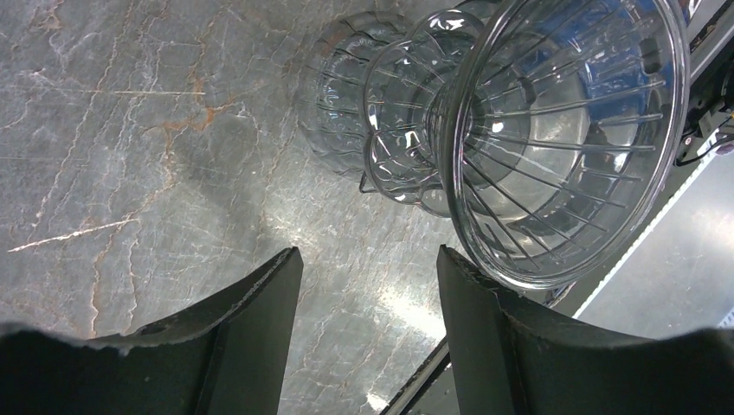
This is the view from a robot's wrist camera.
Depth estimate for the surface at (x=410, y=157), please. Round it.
17 centimeters.
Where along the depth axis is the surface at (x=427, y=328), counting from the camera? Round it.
37 centimeters.
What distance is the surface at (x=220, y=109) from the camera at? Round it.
23 centimeters.
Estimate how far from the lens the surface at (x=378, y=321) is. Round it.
34 centimeters.
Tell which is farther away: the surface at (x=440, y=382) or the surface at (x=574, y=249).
The surface at (x=440, y=382).
